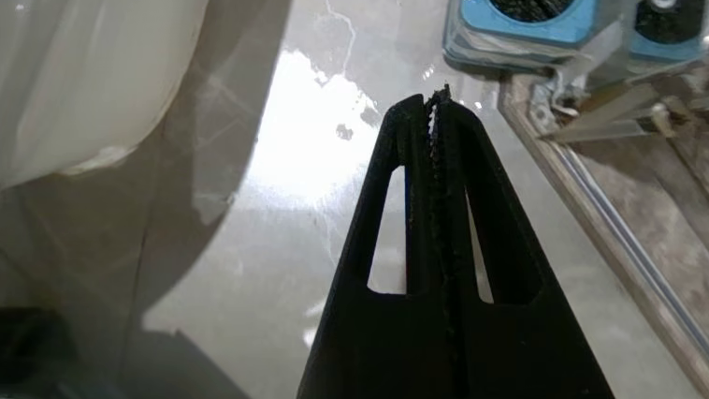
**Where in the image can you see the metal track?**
column 638, row 257

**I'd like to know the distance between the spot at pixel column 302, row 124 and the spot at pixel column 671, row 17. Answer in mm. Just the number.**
371

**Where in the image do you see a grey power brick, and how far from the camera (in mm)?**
no grey power brick in view

